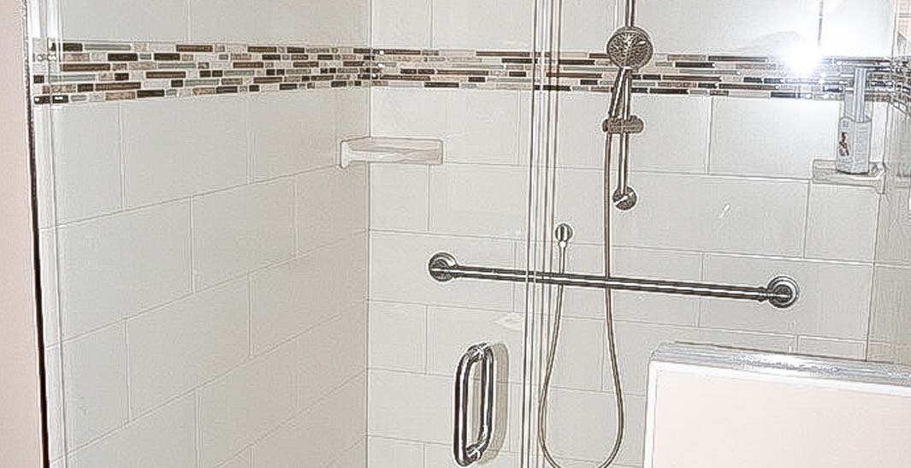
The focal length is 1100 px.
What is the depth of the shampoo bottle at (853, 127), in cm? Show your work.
Opposite edges: (855, 67), (852, 174)
Physical size ≈ 20.5 cm
Size in pixels = √((855 − 852)² + (174 − 67)²) = 107 px
Depth = focal length × physical size ÷ size in pixels = 1100 × 20.5 ÷ 107 = 210.7 cm
